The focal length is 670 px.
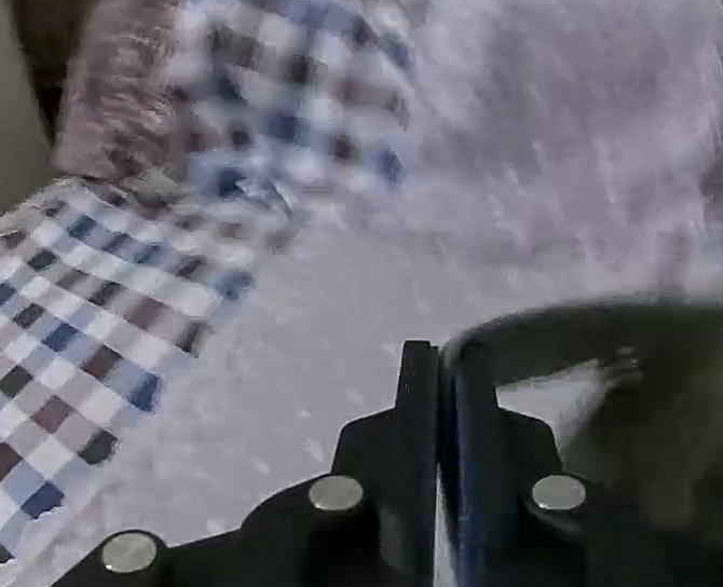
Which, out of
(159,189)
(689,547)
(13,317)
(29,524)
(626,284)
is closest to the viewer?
(689,547)

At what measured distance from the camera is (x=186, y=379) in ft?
1.343

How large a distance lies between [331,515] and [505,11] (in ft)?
1.391

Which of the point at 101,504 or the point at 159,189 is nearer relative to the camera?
the point at 101,504

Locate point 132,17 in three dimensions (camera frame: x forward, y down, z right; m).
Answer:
(0.587, -0.261, -0.233)

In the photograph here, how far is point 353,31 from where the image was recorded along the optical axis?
49.5 centimetres

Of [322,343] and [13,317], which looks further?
[13,317]

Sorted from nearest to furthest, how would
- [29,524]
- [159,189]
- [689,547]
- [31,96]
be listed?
[689,547] → [29,524] → [159,189] → [31,96]

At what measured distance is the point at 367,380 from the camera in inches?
15.23

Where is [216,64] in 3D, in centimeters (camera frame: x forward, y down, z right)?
(52.1, -18.6, -12.4)

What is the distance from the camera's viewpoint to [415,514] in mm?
81

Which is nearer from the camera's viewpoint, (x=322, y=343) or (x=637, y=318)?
(x=637, y=318)

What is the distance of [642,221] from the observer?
0.427 metres

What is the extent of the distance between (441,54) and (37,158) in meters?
0.766

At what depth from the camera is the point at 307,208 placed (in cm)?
51.7

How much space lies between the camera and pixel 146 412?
394 mm

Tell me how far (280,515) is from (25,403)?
40.0 centimetres

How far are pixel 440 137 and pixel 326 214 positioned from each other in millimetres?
106

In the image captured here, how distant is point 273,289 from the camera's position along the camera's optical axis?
1.495 feet

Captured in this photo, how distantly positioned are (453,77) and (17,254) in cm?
40.5

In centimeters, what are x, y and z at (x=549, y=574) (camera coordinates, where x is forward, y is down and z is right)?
(6.9, 3.3, 2.0)

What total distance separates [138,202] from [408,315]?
284 mm

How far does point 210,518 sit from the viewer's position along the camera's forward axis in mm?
332
